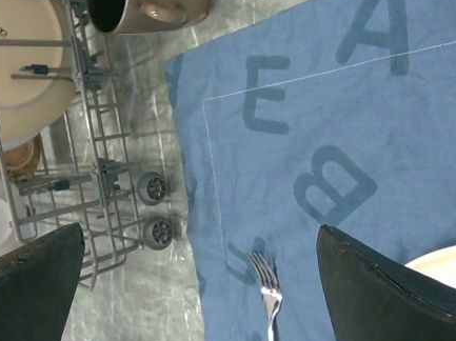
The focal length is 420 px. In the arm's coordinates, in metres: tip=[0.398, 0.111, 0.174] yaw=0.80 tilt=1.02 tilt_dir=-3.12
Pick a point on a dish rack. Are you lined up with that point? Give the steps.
Dish rack: at (102, 182)
Going straight down, the gripper lands at: (399, 177)
Error right in the picture ≈ -0.249 m
Error up in the picture ≈ -0.036 m
Picture right, in the arm's axes = (cos(yaw), sin(yaw)) = (cos(0.80), sin(0.80)) = (0.697, 0.717)
Picture up, in the arm's axes = (-sin(yaw), cos(yaw)) = (-0.717, 0.697)
Move = error right × picture right + error up × picture up = -0.249 × (0.697, 0.717) + (-0.036) × (-0.717, 0.697) = (-0.148, -0.204) m
Goal = tip + move = (0.398, 0.111) + (-0.148, -0.204) = (0.250, -0.093) m
Length of the move = √((-0.148)² + (-0.204)²) = 0.252 m
Lined up (within 0.02 m)? 0.252 ≥ 0.02, so no
